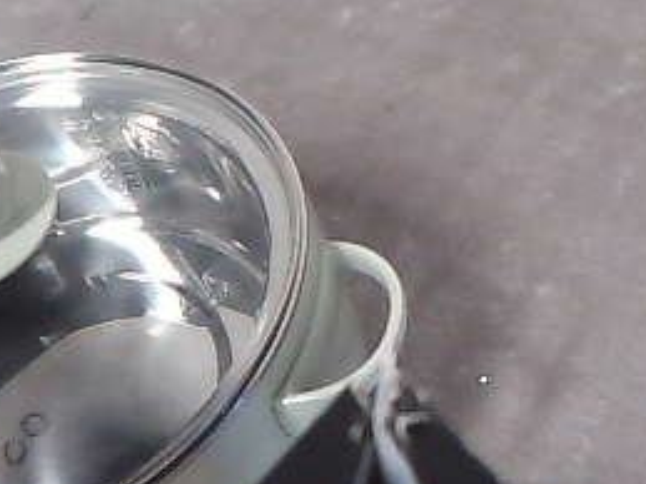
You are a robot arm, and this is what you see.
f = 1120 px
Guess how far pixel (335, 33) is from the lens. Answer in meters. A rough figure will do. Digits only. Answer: 0.69
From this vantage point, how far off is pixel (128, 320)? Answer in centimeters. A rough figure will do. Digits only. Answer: 56
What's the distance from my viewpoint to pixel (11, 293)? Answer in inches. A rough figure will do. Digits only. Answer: 21
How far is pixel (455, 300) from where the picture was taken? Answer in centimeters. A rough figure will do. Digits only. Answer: 55
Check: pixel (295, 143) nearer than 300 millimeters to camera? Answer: nope
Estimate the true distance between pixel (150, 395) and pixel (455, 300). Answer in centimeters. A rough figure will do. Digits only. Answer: 15
